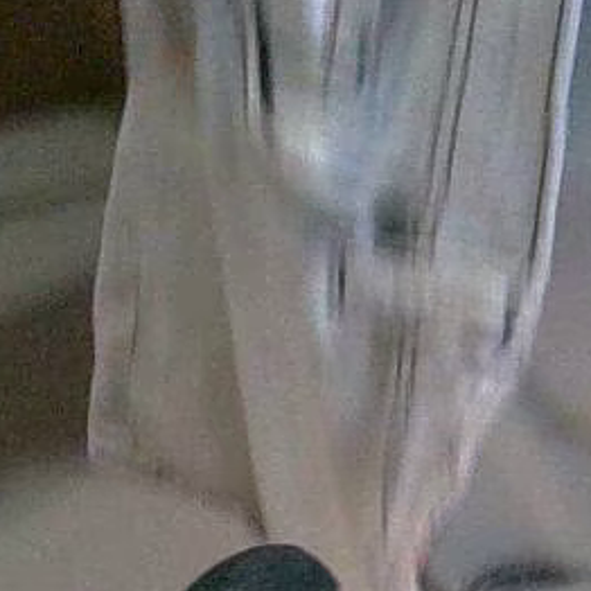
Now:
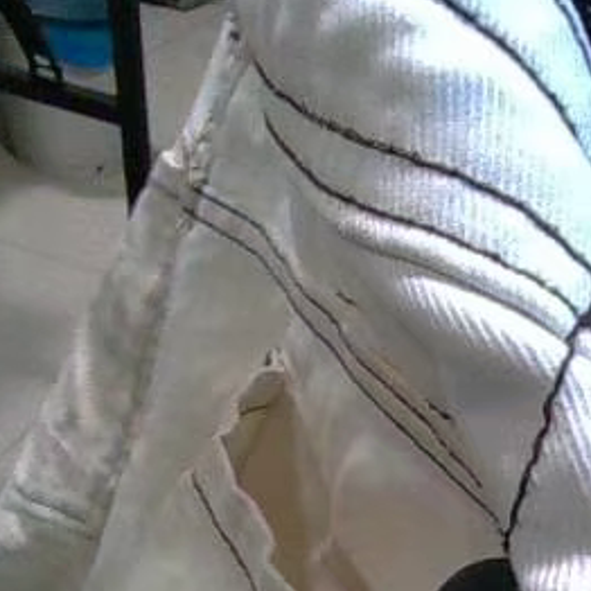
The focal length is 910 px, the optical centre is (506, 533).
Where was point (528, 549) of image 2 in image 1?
moved
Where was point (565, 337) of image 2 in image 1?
moved
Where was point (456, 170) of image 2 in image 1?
moved
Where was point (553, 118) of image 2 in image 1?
moved
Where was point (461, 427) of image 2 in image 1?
moved
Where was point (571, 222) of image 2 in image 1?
moved
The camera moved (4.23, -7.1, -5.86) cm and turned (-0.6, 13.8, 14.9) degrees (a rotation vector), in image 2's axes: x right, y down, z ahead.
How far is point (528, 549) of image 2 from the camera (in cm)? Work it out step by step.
In image 1: it moved, so can't triangulate
Estimated depth ≈ 7.2 cm
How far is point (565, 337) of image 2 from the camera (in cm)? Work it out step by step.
In image 1: it moved, so can't triangulate
Estimated depth ≈ 7.3 cm
